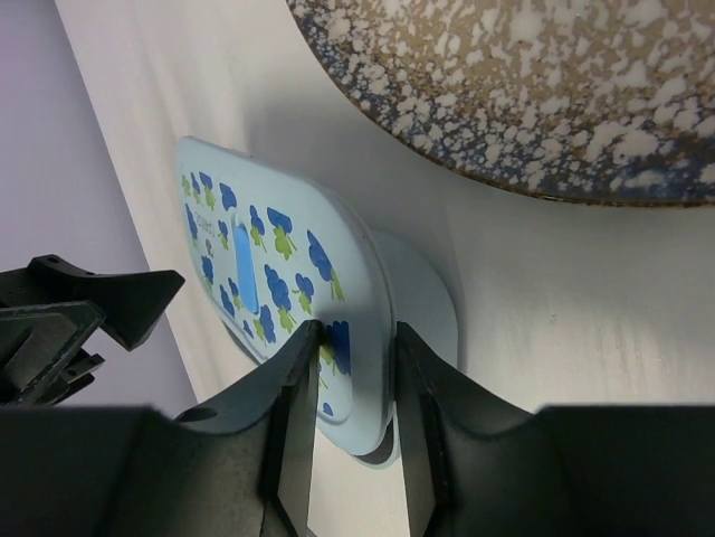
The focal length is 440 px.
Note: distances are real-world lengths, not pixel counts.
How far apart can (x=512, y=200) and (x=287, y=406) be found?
10.1cm

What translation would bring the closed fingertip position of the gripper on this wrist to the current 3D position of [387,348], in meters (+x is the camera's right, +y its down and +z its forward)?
(0.009, 0.002, -0.023)

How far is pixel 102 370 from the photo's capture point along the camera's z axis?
2.266 ft

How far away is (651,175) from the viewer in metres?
0.09

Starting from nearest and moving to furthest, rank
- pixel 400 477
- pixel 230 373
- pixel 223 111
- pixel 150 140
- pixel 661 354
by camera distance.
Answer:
1. pixel 661 354
2. pixel 400 477
3. pixel 223 111
4. pixel 150 140
5. pixel 230 373

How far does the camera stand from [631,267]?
0.12 m

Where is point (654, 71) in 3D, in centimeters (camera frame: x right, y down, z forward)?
(6.4, -4.4, 9.4)

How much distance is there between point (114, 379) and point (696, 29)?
0.80 meters

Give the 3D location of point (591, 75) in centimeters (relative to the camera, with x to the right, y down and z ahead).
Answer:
(5.6, -4.8, 10.5)

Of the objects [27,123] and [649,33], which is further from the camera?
[27,123]

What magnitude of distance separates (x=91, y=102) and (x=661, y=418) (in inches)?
30.25

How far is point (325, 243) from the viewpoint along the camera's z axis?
13.2 centimetres

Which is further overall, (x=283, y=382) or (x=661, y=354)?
(x=661, y=354)

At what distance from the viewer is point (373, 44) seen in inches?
5.94

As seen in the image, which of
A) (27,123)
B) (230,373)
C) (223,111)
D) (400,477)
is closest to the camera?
(400,477)

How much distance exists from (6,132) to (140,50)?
370mm

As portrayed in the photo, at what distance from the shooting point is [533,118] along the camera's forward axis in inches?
4.57

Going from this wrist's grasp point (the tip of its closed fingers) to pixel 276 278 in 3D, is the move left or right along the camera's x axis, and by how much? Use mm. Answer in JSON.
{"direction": "left", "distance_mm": 31}

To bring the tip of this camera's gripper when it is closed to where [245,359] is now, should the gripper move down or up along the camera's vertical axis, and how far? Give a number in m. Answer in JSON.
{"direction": "down", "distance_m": 0.067}

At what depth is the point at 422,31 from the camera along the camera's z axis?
0.455 feet

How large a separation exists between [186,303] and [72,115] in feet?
1.15

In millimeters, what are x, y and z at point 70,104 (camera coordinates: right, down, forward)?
(-433, -251, 643)

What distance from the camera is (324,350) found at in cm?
14.9

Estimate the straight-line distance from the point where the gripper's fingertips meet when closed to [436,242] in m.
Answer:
0.05

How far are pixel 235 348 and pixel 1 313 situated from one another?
0.791 ft

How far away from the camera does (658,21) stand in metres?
0.09

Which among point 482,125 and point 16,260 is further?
point 16,260
